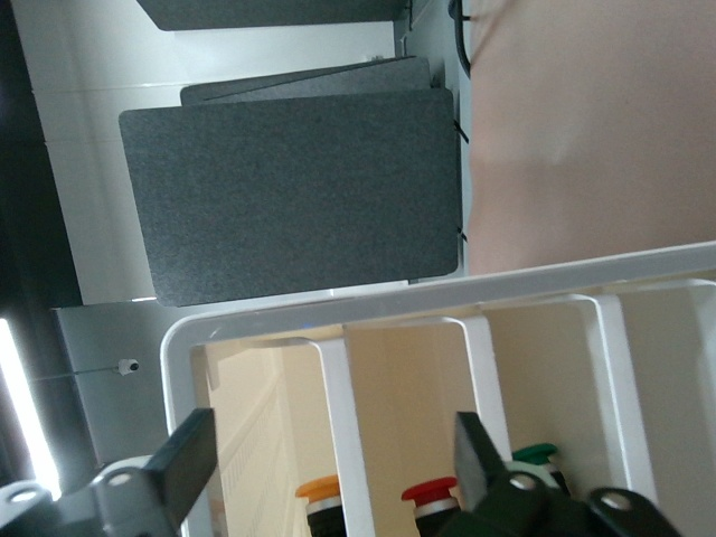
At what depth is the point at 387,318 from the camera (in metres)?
0.191

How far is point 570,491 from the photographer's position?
262mm

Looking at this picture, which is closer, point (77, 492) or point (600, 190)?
point (77, 492)

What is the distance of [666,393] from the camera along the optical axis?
9.70 inches

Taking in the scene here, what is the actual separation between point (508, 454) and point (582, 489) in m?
0.095

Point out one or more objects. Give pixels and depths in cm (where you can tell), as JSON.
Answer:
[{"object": "button", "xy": [318, 488], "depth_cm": 26.0}, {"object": "uppermost drawer", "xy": [252, 414]}]

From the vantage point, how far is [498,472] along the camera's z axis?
114 millimetres

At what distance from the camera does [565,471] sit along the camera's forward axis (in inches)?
10.40

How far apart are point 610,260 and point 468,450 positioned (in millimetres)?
123

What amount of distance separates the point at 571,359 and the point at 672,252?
2.92 inches

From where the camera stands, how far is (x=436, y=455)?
0.263m

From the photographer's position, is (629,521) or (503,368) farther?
(503,368)

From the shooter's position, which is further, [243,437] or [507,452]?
[243,437]

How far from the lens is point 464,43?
58.1 cm

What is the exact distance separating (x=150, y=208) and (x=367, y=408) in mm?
2563

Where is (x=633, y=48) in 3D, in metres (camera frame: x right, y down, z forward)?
(0.184, -0.152, 0.291)

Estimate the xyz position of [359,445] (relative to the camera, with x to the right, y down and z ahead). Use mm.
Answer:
(-1, 73, 184)

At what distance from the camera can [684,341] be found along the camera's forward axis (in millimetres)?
237
